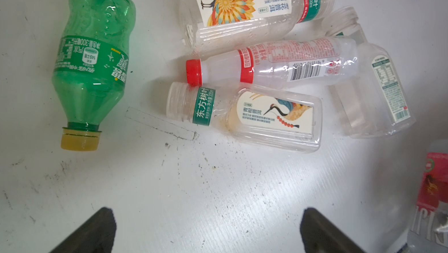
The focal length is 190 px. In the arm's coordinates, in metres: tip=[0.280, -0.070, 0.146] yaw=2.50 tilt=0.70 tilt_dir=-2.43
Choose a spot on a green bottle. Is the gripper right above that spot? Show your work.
Green bottle: pixel (94, 57)
Where the gripper would land: (186, 182)
Offset right in the picture ≈ -0.087 m
Offset up in the picture ≈ 0.110 m
Picture right, in the arm's axes = (cos(yaw), sin(yaw)) = (cos(2.50), sin(2.50)) = (-0.801, 0.598)
Picture up, in the arm's axes = (-sin(yaw), cos(yaw)) = (-0.598, -0.801)
Move = offset right × picture right + offset up × picture up = -0.087 × (-0.801, 0.598) + 0.110 × (-0.598, -0.801) = (0.004, -0.140) m
New position = tip + move = (0.280, -0.070) + (0.004, -0.140) = (0.284, -0.210) m
Distance to move = √(0.004² + (-0.140)²) = 0.140 m
Lined up (within 0.02 m)? 0.140 ≥ 0.02, so no
